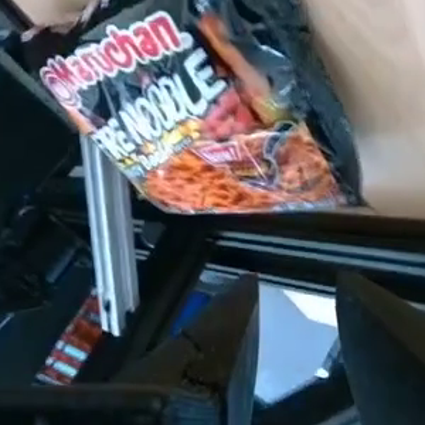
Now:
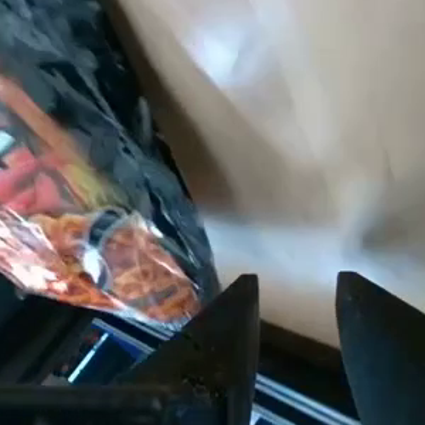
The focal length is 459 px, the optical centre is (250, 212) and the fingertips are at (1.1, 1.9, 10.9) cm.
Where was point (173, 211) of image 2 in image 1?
[326, 118]
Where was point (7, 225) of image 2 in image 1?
[200, 153]
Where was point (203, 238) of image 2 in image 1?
[346, 138]
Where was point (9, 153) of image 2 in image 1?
[222, 94]
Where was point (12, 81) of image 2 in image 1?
[236, 43]
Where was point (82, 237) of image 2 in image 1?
[263, 146]
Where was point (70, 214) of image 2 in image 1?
[258, 130]
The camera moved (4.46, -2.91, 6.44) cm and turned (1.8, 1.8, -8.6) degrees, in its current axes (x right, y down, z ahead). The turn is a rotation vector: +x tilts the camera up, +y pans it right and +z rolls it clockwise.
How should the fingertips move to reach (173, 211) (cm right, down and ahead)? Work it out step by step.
In image 1: (326, 118)
Lens distortion: small
Without the rotation = (326, 118) rotated by (-1.8, -1.8, 8.6) degrees = (323, 145)
Parallax in x = 323 - 173 = 150 px
Pixels from centre = 323 - 250 = 73 px
Depth = (focal length * move right - pixels from centre * move ahead) / parallax = (459 * 4.46 - 73 * 6.44) / 150 = (2047.14 - 470.12) / 150 = 1577.02 / 150 = 10.5 cm
Right of the camera = (x - centre x) * depth / focal length = (173 - 250) * 10.5 / 459 = -1.8 cm
Down from the camera = (y - centre y) * depth / focal length = (211 - 212) * 10.5 / 459 = 0.0 cm
Offset = (right, down, depth) - fingertips = (-1.8, 0.0, 10.5) - (1.1, 1.9, 10.9) = (-2.9, -1.9, -0.4) cm
Would closing now pinch that exact spot? no
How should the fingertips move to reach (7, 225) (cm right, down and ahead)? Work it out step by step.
In image 1: (200, 153)
Lens distortion: small
Without the rotation = (200, 153) rotated by (-1.8, -1.8, 8.6) degrees = (194, 159)
Parallax in x = 194 - 7 = 187 px
Pixels from centre = 194 - 250 = -56 px
Depth = (focal length * move right - pixels from centre * move ahead) / parallax = (459 * 4.46 - (-56) * 6.44) / 187 = (2047.14 - (-360.64)) / 187 = 2407.78 / 187 = 12.9 cm
Right of the camera = (x - centre x) * depth / focal length = (7 - 250) * 12.9 / 459 = -6.8 cm
Down from the camera = (y - centre y) * depth / focal length = (225 - 212) * 12.9 / 459 = 0.4 cm
Offset = (right, down, depth) - fingertips = (-6.8, 0.4, 12.9) - (1.1, 1.9, 10.9) = (-7.9, -1.5, 2.0) cm
Would closing now pinch that exact spot? no
